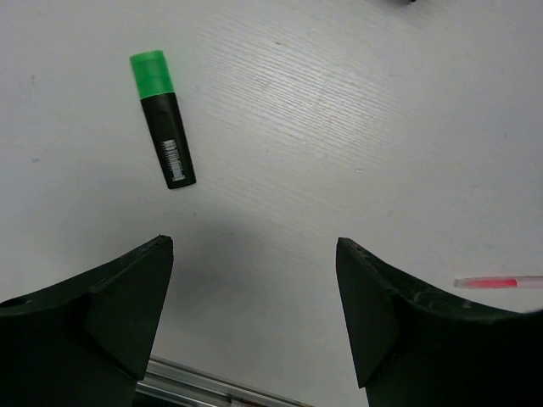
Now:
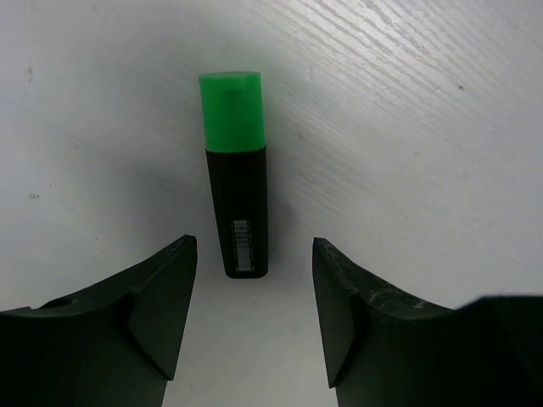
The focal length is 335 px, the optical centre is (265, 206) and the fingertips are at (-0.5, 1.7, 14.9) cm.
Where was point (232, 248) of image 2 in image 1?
[167, 163]
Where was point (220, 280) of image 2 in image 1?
[163, 191]
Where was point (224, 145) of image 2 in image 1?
[150, 92]
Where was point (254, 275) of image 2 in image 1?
[187, 183]
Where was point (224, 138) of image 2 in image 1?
[149, 88]
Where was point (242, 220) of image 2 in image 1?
[169, 140]
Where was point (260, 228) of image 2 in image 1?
[183, 143]
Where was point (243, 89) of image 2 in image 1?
[155, 58]
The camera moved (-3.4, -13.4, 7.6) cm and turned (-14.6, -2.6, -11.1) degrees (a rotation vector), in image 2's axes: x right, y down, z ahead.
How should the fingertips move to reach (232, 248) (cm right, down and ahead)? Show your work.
In image 1: (167, 163)
Lens distortion: small
Corrected for the turn = (167, 163) rotated by (14.6, 2.6, 11.1) degrees = (196, 54)
Shift in y = 54 - 248 = -194 px
Pixels from centre = 54 - 206 = -152 px
Depth = (focal length · move down - pixels from centre · move ahead) / shift = (335 · (-13.4) - (-152) · 7.6) / (-194) = (-4489 - (-1155.2)) / (-194) = -3333.8 / (-194) = 17.2 cm
Right of the camera = (x - centre x) · depth / focal length = (232 - 265) · 17.2 / 335 = -1.7 cm
Down from the camera = (y - centre y) · depth / focal length = (248 - 206) · 17.2 / 335 = 2.2 cm
From the fingertips = (right, down, depth) - fingertips = (-1.7, 2.2, 17.2) - (-0.5, 1.7, 14.9) = (-1.2, 0.5, 2.3) cm
Is that point where the fingertips would close? no
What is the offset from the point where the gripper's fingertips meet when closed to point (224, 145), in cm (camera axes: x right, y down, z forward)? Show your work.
In image 1: (150, 92)
Lens distortion: small
Corrected for the turn = (150, 92) rotated by (14.6, 2.6, 11.1) degrees = (188, -34)
Shift in y = -34 - 145 = -179 px
Pixels from centre = -34 - 206 = -240 px
Depth = (focal length · move down - pixels from centre · move ahead) / shift = (335 · (-13.4) - (-240) · 7.6) / (-179) = (-4489 - (-1824)) / (-179) = -2665 / (-179) = 14.9 cm
Right of the camera = (x - centre x) · depth / focal length = (224 - 265) · 14.9 / 335 = -1.8 cm
Down from the camera = (y - centre y) · depth / focal length = (145 - 206) · 14.9 / 335 = -2.7 cm
From the fingertips = (right, down, depth) - fingertips = (-1.8, -2.7, 14.9) - (-0.5, 1.7, 14.9) = (-1.3, -4.4, 0.0) cm
Is that point where the fingertips would close? no
